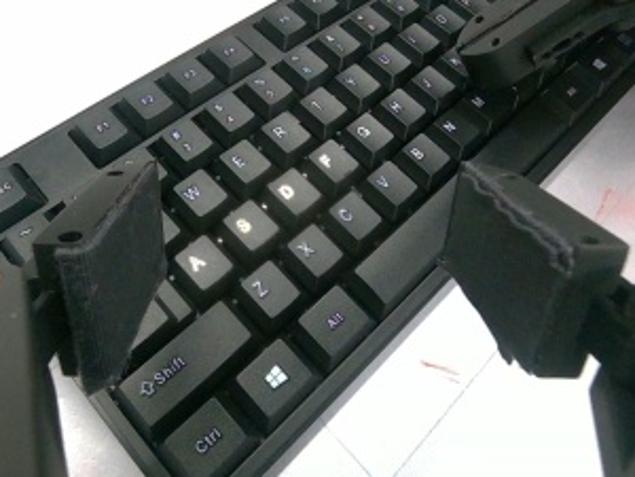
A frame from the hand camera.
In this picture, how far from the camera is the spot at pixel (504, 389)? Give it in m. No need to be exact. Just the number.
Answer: 0.15
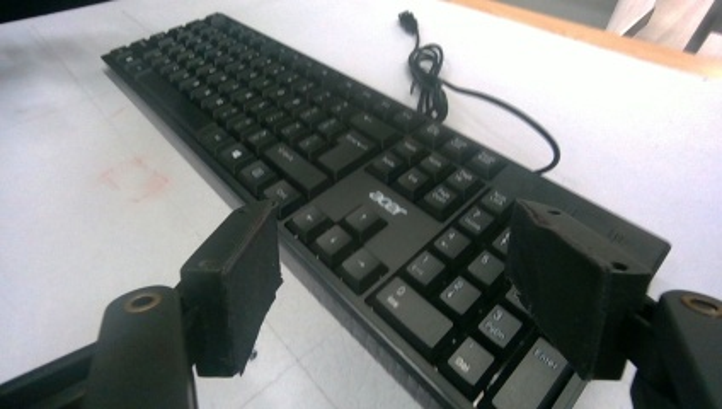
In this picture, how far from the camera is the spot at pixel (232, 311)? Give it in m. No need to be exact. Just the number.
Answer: 0.07
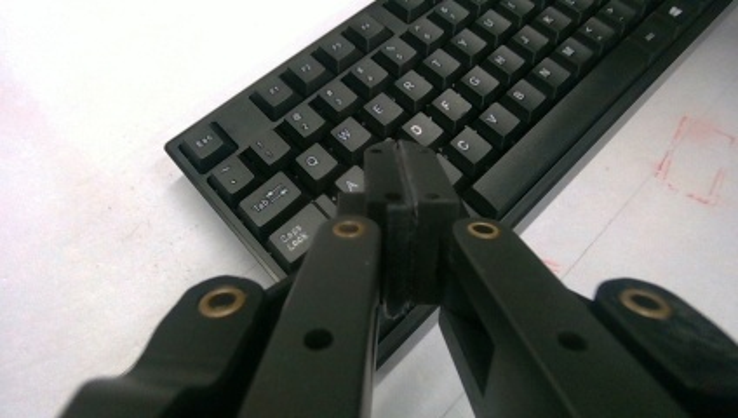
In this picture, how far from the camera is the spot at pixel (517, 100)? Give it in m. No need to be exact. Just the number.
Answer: 0.17
